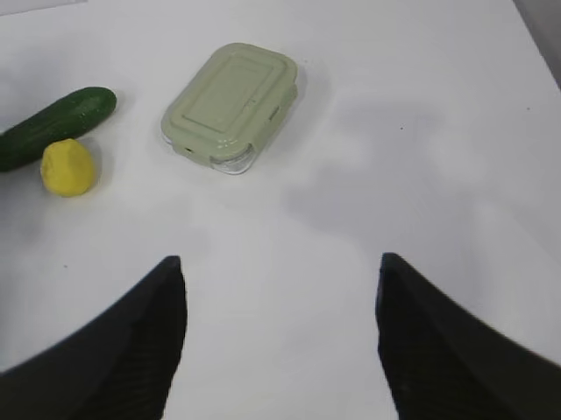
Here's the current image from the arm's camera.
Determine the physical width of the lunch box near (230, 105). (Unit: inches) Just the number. 5.6
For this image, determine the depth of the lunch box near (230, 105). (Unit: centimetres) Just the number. 41.8
